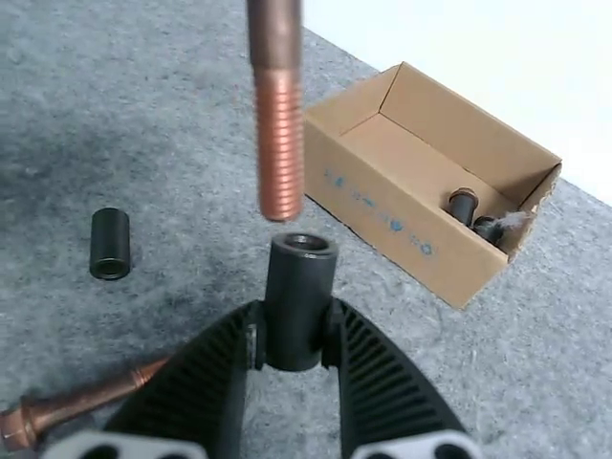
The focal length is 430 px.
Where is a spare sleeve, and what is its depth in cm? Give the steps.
Location: (110, 244)
Endpoints: (109, 207), (109, 280)
Apparent size = 280 - 207 = 73 px
Actual size ≈ 3.9 cm
Distance = focal length * actual size / apparent size = 430 * 3.9 / 73 = 23.0 cm
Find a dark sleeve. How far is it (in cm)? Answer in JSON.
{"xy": [301, 273], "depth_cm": 10.5}
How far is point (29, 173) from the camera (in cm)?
24.0
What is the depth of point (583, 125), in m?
0.389
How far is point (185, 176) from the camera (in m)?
0.273
